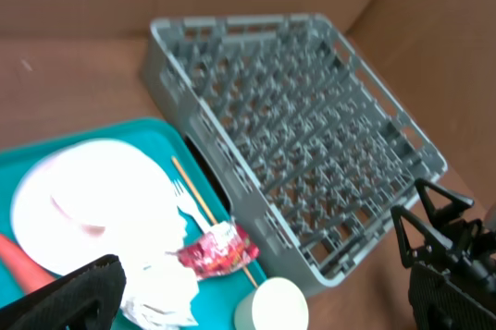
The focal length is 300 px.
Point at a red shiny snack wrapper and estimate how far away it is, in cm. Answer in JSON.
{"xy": [224, 250], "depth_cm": 42.1}
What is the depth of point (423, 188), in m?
0.454
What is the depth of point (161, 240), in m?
0.379
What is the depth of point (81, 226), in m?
0.375
